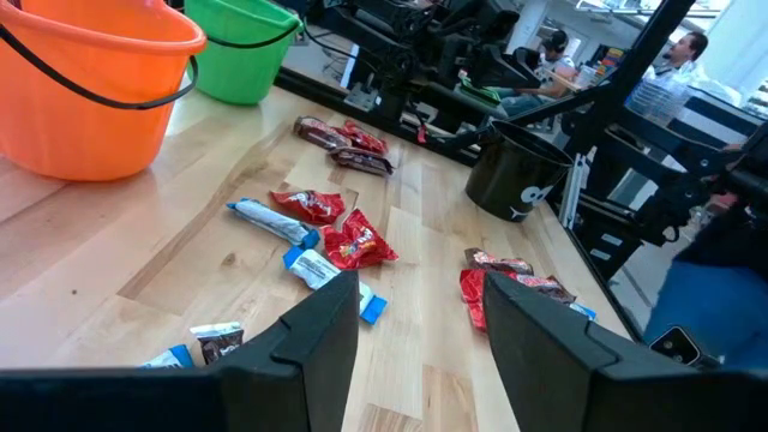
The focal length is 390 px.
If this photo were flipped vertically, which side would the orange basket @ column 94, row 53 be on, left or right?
left
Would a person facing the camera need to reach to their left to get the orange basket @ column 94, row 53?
no
